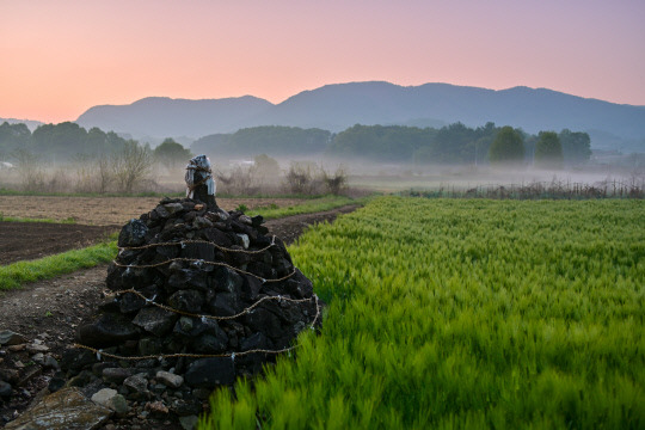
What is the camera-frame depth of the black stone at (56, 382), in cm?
428.1
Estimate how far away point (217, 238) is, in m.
5.281
